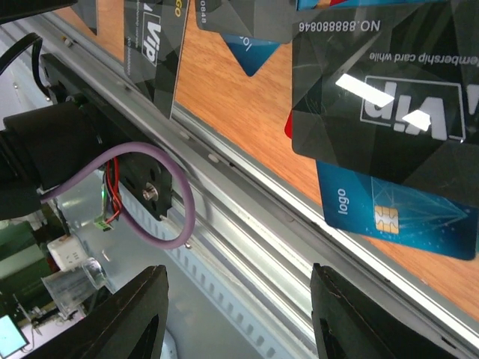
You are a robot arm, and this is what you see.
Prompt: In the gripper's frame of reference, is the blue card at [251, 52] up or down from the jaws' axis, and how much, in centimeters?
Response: 6.6 centimeters up

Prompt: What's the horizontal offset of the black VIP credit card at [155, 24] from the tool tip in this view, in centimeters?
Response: 4.6 centimeters left

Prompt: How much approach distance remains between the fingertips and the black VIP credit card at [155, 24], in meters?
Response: 0.106 meters

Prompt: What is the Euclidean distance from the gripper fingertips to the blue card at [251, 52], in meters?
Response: 0.090 meters

